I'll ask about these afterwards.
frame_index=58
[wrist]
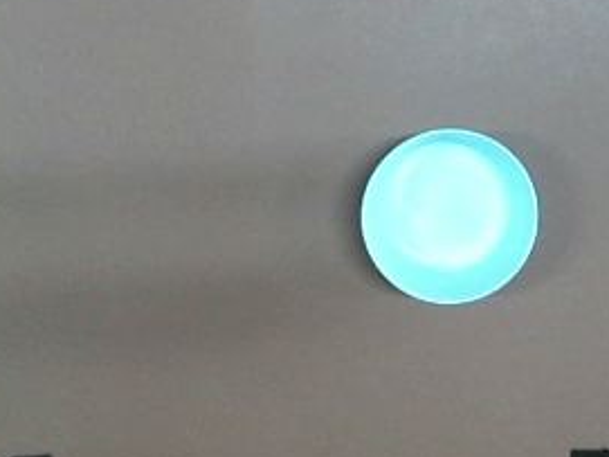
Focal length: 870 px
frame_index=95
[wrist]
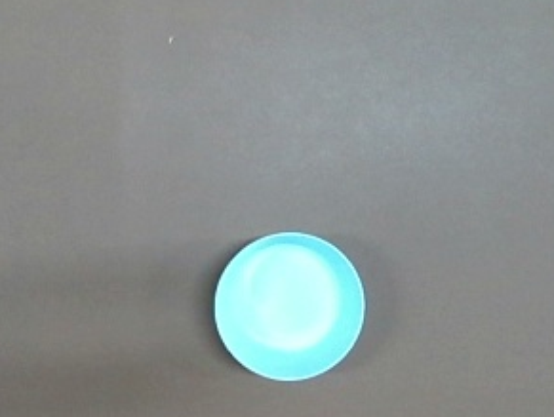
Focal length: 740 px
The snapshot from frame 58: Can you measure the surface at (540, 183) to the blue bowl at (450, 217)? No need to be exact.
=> 69 millimetres
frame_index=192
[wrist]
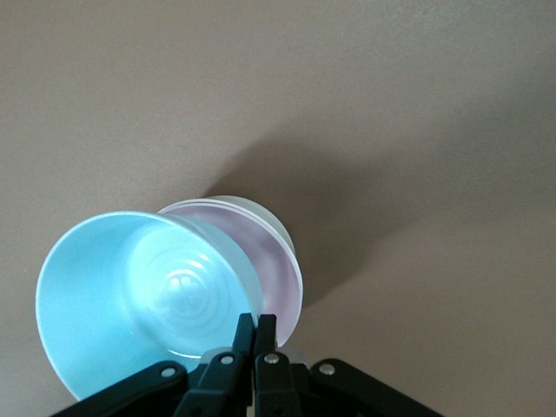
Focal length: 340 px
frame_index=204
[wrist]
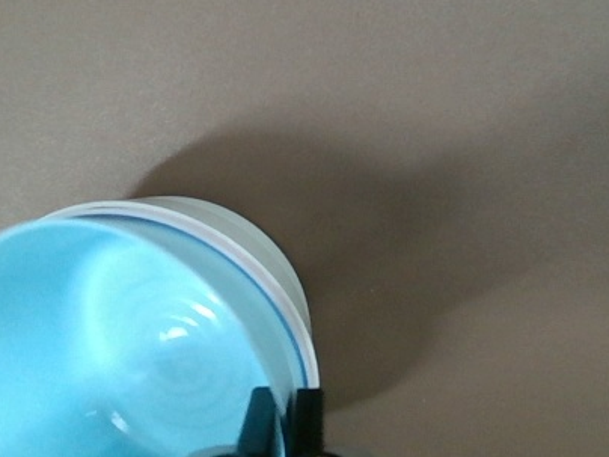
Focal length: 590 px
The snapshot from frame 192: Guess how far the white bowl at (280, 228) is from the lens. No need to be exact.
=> 225 millimetres
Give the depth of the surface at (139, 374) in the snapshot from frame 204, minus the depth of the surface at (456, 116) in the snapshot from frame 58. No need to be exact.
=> -390 millimetres
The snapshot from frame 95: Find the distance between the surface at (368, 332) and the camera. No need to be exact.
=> 621 millimetres
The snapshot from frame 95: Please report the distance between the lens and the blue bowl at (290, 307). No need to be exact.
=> 608 millimetres
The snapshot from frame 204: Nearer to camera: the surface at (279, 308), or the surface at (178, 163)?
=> the surface at (279, 308)
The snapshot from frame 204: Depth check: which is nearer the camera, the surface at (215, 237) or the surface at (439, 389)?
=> the surface at (215, 237)
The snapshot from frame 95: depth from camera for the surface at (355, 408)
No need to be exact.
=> 623 millimetres
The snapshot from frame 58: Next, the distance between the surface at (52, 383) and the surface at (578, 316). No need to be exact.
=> 384 millimetres
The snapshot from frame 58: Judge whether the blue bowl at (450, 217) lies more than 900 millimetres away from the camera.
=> nope
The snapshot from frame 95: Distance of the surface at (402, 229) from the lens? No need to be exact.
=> 619 millimetres
